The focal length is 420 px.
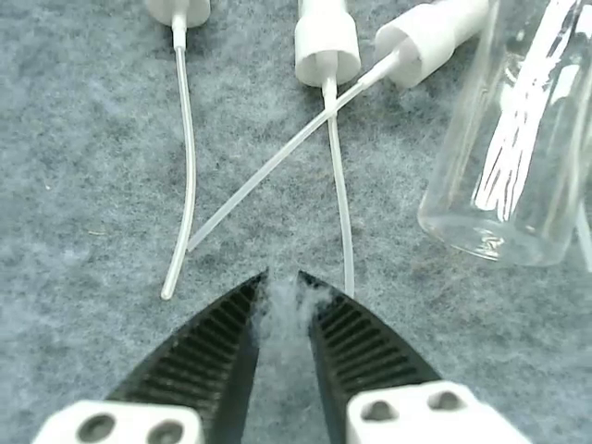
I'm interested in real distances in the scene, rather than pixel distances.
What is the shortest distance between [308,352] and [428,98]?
4.04 inches

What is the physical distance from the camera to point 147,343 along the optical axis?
14.4 centimetres

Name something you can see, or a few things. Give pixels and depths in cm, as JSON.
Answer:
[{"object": "grey mat", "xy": [84, 184], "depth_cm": 15.6}]

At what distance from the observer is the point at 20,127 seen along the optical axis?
0.534 feet

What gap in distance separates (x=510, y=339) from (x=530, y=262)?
2.7 centimetres

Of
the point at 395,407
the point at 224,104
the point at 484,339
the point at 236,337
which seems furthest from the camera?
the point at 224,104

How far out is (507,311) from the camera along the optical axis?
0.142 m

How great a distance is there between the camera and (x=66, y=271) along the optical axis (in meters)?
0.150

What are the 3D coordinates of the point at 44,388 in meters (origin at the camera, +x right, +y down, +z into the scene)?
(-0.085, 0.057, 0.142)

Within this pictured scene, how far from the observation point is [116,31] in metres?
0.169

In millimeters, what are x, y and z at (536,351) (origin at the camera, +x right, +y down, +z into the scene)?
(80, 44, 139)

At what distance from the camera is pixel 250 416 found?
13.8 cm

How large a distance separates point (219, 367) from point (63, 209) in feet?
0.331

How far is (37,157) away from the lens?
16.0 centimetres

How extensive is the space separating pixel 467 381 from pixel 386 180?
7.3 centimetres

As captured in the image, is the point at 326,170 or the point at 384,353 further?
the point at 326,170

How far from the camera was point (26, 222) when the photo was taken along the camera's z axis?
0.155 metres
